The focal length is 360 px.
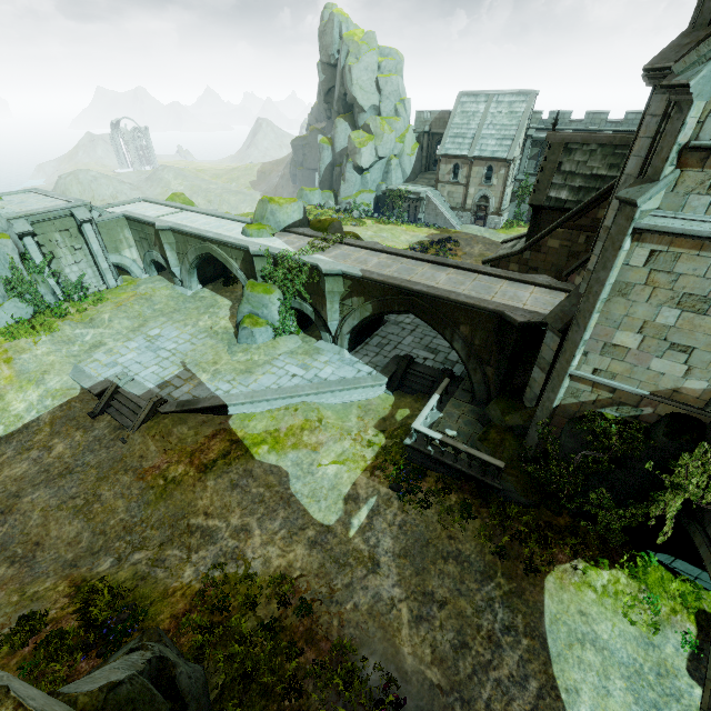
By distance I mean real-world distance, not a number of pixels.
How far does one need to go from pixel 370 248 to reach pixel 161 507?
16.0 m

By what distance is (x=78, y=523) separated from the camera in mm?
13695

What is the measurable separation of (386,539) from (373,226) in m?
35.7

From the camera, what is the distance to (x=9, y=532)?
13266 millimetres

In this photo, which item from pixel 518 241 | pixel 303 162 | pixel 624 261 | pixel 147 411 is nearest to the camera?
pixel 624 261

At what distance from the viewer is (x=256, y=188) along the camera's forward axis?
76875 mm

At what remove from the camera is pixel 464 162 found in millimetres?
41438

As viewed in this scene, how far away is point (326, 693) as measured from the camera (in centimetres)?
967

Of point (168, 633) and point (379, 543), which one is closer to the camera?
point (168, 633)

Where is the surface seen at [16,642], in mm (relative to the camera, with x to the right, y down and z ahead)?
(-9547, 8078, 10000)

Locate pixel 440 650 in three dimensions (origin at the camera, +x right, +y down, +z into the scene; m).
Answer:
(2.49, 8.65, 10.42)

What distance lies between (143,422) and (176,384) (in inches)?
95.6

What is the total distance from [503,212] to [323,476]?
3961 centimetres

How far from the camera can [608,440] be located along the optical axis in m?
10.8

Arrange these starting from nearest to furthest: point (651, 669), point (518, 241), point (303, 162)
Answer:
point (651, 669) < point (518, 241) < point (303, 162)

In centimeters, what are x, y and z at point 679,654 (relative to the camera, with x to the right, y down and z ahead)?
(934, 864, 1026)

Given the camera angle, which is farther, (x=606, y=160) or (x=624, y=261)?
(x=606, y=160)

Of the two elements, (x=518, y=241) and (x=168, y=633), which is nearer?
(x=168, y=633)

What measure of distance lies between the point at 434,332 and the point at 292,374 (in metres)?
9.21

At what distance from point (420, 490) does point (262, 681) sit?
7.68 meters

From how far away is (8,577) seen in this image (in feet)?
39.6

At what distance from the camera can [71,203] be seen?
2372 centimetres

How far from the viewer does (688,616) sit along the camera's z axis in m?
10.8
